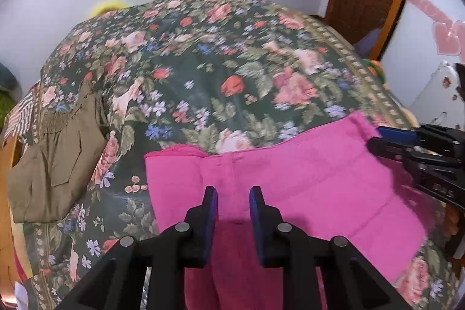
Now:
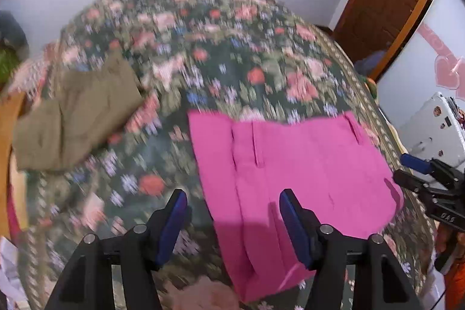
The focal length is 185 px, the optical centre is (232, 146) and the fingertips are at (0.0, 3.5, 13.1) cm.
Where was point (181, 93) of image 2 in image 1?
[135, 129]
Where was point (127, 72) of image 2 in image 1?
[91, 110]
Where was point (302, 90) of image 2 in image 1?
[294, 90]
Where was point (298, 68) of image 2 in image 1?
[286, 64]
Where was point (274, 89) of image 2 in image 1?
[257, 97]
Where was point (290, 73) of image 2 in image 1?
[277, 73]
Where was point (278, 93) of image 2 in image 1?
[264, 101]
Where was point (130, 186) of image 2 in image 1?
[95, 249]
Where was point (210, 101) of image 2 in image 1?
[175, 130]
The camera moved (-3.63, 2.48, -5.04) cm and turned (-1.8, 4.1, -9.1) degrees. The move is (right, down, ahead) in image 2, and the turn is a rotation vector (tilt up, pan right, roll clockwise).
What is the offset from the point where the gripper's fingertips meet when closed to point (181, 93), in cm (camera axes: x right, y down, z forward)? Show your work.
In image 1: (135, 129)
Lens distortion: too large to triangulate
Depth ≈ 19.6 cm
Right of the camera ≈ -5.8 cm
Down from the camera ≈ -6.0 cm
From the fingertips = (right, down, depth) - fingertips = (-5.8, -6.0, 19.6) - (0.0, 3.5, 13.1) = (-5.8, -9.5, 6.5) cm
Between the fingers? no
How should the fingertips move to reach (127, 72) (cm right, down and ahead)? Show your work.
In image 1: (91, 110)
Lens distortion: too large to triangulate
Depth ≈ 23.4 cm
Right of the camera ≈ -16.2 cm
Down from the camera ≈ -11.4 cm
From the fingertips = (right, down, depth) - fingertips = (-16.2, -11.4, 23.4) - (0.0, 3.5, 13.1) = (-16.2, -14.9, 10.3) cm
Between the fingers? no
